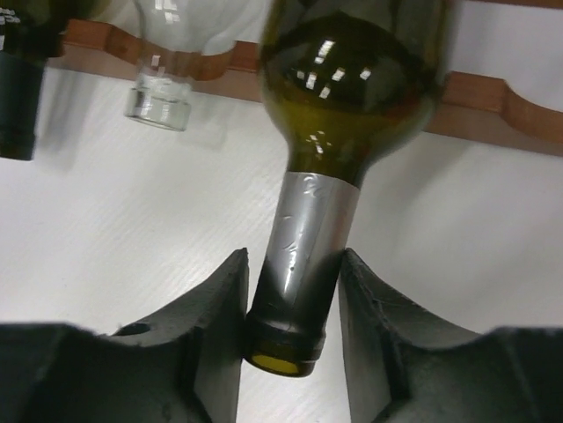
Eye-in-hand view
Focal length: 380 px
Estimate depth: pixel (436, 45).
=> I'd say 13.0 cm.
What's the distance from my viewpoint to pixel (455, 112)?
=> 16.3 cm from the camera.
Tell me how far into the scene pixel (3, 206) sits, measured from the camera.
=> Close to 25.7 cm.
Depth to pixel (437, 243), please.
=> Estimated at 19.1 cm.
